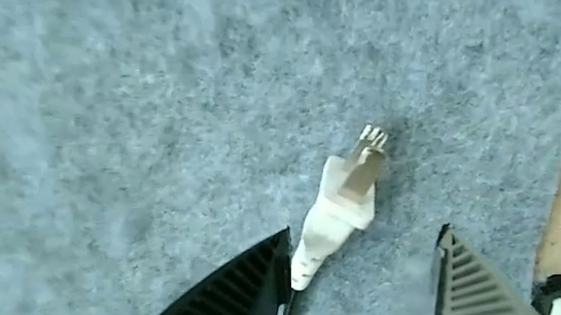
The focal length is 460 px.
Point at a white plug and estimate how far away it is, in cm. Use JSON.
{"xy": [344, 207], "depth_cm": 11.2}
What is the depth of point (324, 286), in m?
0.15
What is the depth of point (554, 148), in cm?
13.4
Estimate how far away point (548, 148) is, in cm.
13.4
